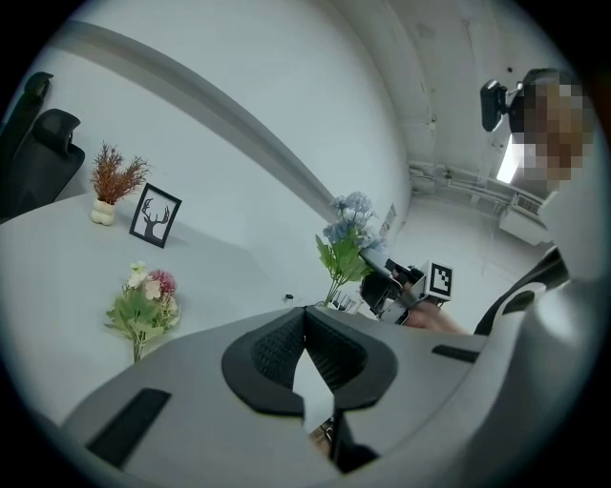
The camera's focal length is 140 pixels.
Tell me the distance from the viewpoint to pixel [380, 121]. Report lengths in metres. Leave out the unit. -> 1.167
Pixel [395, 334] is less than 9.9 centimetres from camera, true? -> Yes.
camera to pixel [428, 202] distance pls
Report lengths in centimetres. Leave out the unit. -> 226.6
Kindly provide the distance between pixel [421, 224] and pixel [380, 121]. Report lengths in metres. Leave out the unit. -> 2.016
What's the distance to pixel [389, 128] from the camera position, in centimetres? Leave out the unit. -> 130.4
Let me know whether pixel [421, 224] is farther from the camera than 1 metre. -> Yes.
